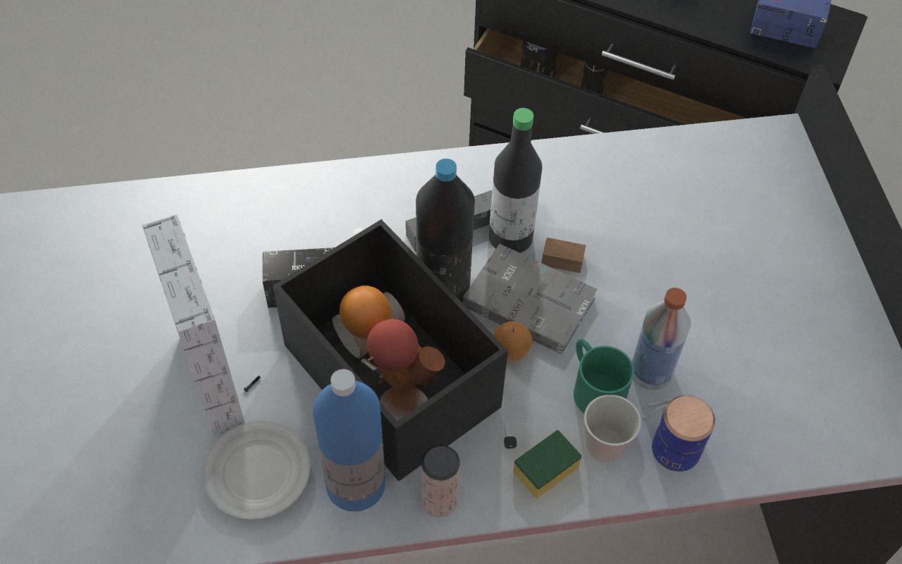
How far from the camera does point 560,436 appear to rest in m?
1.655

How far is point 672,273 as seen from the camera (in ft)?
6.153

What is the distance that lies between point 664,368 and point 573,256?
26.4cm

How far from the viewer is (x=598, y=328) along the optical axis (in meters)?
1.811

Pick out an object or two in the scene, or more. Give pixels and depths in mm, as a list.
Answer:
- plate [256, 469]: 1653 mm
- mug [601, 374]: 1757 mm

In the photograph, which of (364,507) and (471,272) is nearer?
(364,507)

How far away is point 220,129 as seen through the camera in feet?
10.280

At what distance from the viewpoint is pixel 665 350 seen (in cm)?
164.9

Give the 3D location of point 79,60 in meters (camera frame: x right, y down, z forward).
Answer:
(-1.090, -0.649, 3.275)

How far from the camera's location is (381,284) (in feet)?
6.025

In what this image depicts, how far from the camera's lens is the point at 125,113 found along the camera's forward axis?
316.0 cm

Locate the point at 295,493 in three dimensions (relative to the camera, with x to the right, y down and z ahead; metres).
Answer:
(-0.226, 0.307, 1.623)

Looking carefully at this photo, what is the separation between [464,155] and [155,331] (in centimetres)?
62.9

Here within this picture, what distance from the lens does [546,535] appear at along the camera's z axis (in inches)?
97.28

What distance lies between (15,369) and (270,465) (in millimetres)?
444

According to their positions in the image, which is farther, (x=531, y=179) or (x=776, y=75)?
(x=776, y=75)

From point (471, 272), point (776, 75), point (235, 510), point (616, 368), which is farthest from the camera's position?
point (776, 75)

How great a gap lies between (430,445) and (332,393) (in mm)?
280
